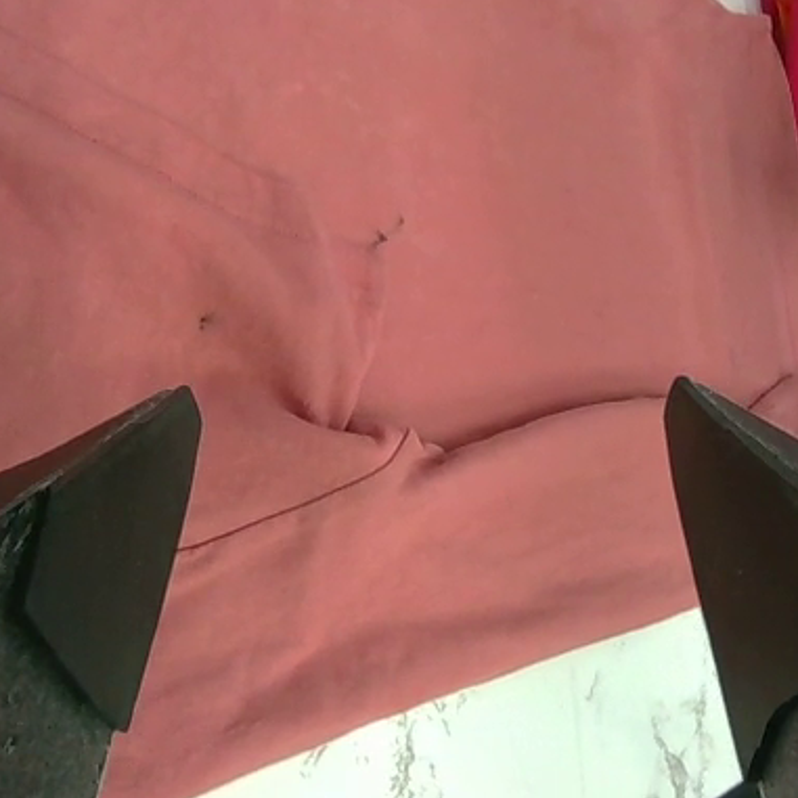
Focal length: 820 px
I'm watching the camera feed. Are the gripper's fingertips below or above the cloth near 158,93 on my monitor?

In the picture, the gripper's fingertips are below the cloth near 158,93.

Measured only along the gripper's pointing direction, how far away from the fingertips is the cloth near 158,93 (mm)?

147 mm.

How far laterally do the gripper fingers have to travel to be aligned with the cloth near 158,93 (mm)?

Something like 91 mm left.

